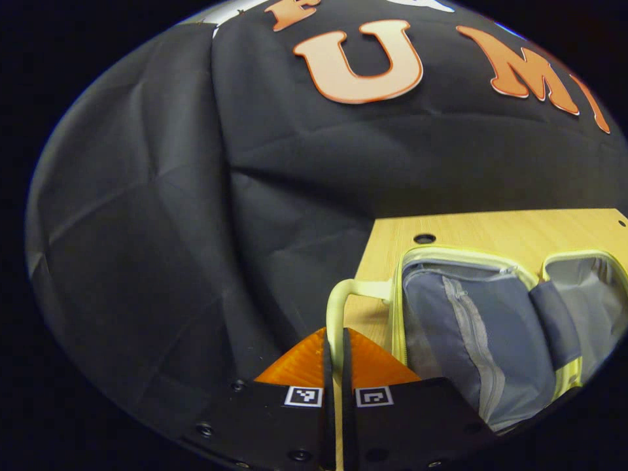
How much distance separates the camera from the surface at [298, 215]? A rough figure will do. Spell it out.
Answer: six hundred forty-one millimetres
Along the viewing direction, how far away is the surface at [509, 199]? A rough figure will do. Spell it out.
Answer: three hundred ninety-two millimetres
At what distance from the camera does the surface at [257, 125] appear? A rough figure will do. Spell it out.
Answer: five hundred nine millimetres
Say the depth of the surface at [216, 337]. A rough figure will do. Spell it out.
Answer: four hundred eighty millimetres
depth of the surface at [223, 265]
A rough figure will do. Spell it out.
Answer: five hundred fifty-five millimetres
Estimate depth: the surface at [513, 202]. A rough figure will do. Spell it out.
Answer: three hundred ninety-two millimetres
What's the range from the camera to the surface at [184, 243]? A rough figure will do. Spell it out.
Answer: four hundred sixty-eight millimetres
